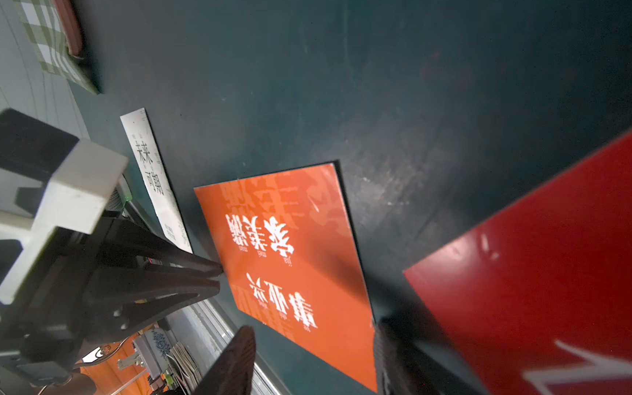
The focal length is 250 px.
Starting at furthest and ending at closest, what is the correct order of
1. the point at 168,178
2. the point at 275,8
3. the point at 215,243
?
the point at 168,178 → the point at 215,243 → the point at 275,8

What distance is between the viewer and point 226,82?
0.375ft

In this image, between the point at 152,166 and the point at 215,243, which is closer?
the point at 215,243

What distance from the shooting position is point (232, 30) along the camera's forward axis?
0.330 ft

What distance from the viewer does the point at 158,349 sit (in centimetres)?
64.7

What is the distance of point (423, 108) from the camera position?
2.53 inches

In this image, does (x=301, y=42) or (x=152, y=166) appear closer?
(x=301, y=42)

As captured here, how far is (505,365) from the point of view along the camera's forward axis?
0.07 metres

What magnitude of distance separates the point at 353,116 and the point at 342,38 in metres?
0.02

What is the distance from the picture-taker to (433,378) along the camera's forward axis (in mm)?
88

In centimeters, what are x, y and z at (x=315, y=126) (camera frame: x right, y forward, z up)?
(0.0, 8.8, 2.3)

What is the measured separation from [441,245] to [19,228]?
0.18m

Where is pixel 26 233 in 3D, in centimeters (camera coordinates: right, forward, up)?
(-13.6, 10.9, -1.6)

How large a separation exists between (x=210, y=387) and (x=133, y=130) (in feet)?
0.87

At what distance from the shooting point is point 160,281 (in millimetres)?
159

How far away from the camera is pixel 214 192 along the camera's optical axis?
0.529 feet

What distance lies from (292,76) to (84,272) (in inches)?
6.22

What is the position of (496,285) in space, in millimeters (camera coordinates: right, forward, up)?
(46, 65, -21)

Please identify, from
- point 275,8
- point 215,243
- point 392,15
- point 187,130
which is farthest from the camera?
point 215,243

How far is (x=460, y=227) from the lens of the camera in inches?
2.63

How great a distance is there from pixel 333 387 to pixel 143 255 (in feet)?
0.49

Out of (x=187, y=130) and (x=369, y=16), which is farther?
(x=187, y=130)

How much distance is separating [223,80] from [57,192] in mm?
84
